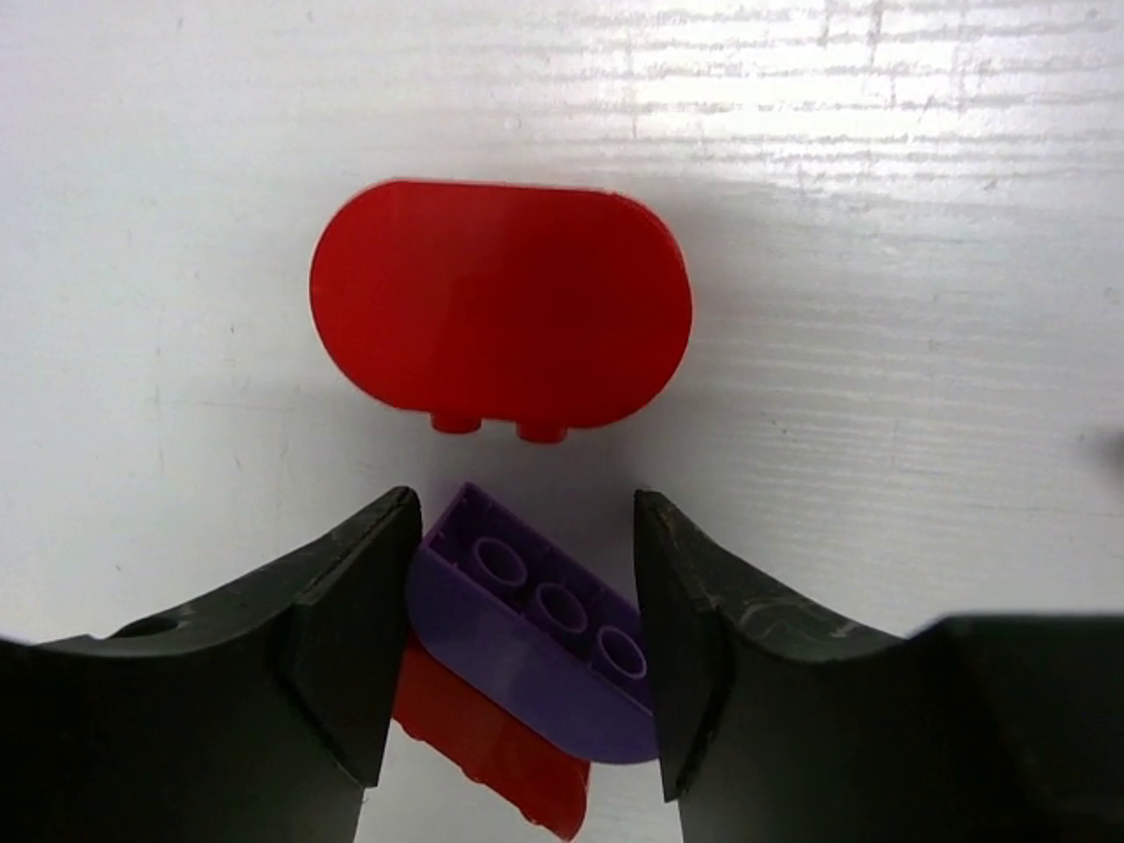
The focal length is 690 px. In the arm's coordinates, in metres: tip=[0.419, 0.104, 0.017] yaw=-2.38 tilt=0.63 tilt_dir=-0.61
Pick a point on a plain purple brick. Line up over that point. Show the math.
Plain purple brick: at (545, 615)
Spot straight below the gripper: (524, 505)
Gap right in the image ≈ 0.009 m
Gap up in the image ≈ -0.011 m
Image right, in the arm's axes = (cos(yaw), sin(yaw)) = (cos(-2.38), sin(-2.38)) = (-0.724, -0.690)
Image up, in the arm's axes = (-sin(yaw), cos(yaw)) = (0.690, -0.724)
Move = gap right * image right + gap up * image up = 0.009 * (-0.724, -0.690) + (-0.011) * (0.690, -0.724) = (-0.014, 0.002) m
Target = tip + move = (0.419, 0.104) + (-0.014, 0.002) = (0.405, 0.106) m
Distance to move = sqrt((-0.014)^2 + 0.002^2) = 0.014 m
Lined up before moving (within 0.02 m)? 0.014 < 0.02, so yes
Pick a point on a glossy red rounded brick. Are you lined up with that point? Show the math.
Glossy red rounded brick: at (501, 302)
Spot straight below the gripper: (524, 505)
Gap right in the image ≈ 0.002 m
Gap up in the image ≈ 0.046 m
Image right, in the arm's axes = (cos(yaw), sin(yaw)) = (cos(-2.38), sin(-2.38)) = (-0.724, -0.690)
Image up, in the arm's axes = (-sin(yaw), cos(yaw)) = (0.690, -0.724)
Move = gap right * image right + gap up * image up = 0.002 * (-0.724, -0.690) + 0.046 * (0.690, -0.724) = (0.030, -0.035) m
Target = tip + move = (0.419, 0.104) + (0.030, -0.035) = (0.449, 0.069) m
Distance to move = sqrt(0.030^2 + (-0.035)^2) = 0.046 m
Lined up (within 0.02 m)? 0.046 >= 0.02, so no
